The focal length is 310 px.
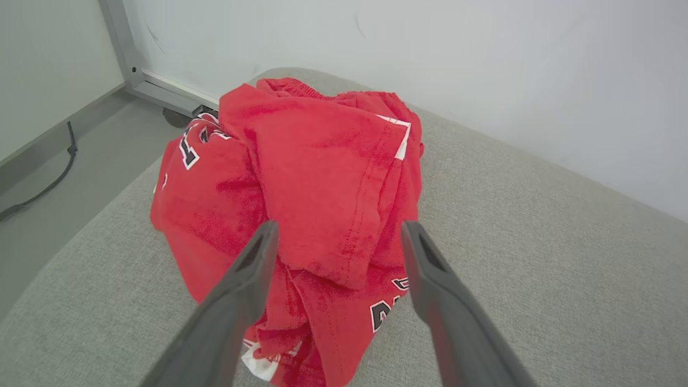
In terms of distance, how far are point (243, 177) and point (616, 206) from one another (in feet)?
1.461

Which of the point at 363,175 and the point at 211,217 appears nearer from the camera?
the point at 211,217

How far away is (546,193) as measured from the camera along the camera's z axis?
356mm

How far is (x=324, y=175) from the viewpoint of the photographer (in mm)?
208

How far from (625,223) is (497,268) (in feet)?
0.725

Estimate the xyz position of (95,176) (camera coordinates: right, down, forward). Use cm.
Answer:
(-53.9, -3.7, 63.9)

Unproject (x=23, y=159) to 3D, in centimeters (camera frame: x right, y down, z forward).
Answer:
(-70.1, -7.5, 62.4)

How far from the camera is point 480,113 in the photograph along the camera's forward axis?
22.02 inches

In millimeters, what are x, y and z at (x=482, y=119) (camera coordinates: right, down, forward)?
(252, -135, 566)

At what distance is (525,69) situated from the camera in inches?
19.33

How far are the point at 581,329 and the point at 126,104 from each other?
3.317 ft

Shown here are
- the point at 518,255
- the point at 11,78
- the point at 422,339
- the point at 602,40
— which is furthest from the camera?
the point at 11,78

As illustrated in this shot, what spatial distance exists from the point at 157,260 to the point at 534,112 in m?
0.587

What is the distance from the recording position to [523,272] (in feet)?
0.890

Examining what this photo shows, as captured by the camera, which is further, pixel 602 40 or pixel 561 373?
pixel 602 40

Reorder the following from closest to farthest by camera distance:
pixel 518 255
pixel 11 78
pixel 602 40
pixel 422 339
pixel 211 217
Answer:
1. pixel 211 217
2. pixel 422 339
3. pixel 518 255
4. pixel 602 40
5. pixel 11 78

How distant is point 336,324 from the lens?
0.570 feet

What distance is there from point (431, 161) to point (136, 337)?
305 mm

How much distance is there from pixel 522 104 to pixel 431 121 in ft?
0.761

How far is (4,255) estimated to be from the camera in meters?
0.502

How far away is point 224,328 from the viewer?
0.217 feet

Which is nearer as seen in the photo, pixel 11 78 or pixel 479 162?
pixel 479 162

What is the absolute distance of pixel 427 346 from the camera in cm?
21.8
